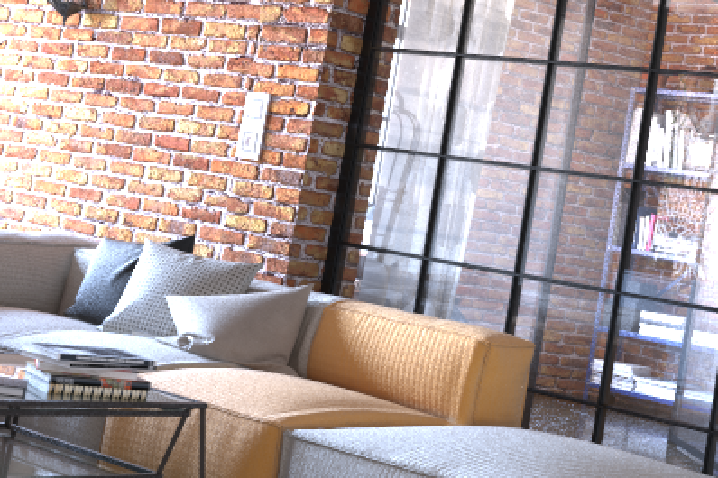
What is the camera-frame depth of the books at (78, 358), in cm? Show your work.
Opposite edges: (18, 352), (155, 363)
Real size across the view ≈ 33.9 cm
Size in the image = √((155 − 18)² + (363 − 352)²) = 137 px
Focal length ≈ 1600 px
Distance = focal length × real size / size in the image = 1600 × 33.9 / 137 = 395.9 cm
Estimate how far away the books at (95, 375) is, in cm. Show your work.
Opposite edges: (25, 373), (150, 384)
Real size across the view ≈ 31.0 cm
Size in the image = √((150 − 25)² + (384 − 373)²) = 125 px
Distance = focal length × real size / size in the image = 1600 × 31.0 / 125 = 396.8 cm
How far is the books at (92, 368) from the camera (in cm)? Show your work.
Opposite edges: (31, 366), (140, 375)
Real size across the view ≈ 27.3 cm
Size in the image = √((140 − 31)² + (375 − 366)²) = 109 px
Distance = focal length × real size / size in the image = 1600 × 27.3 / 109 = 400.7 cm
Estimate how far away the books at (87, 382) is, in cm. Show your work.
Opposite edges: (25, 380), (148, 391)
Real size across the view ≈ 30.5 cm
Size in the image = √((148 − 25)² + (391 − 380)²) = 123 px
Distance = focal length × real size / size in the image = 1600 × 30.5 / 123 = 396.7 cm
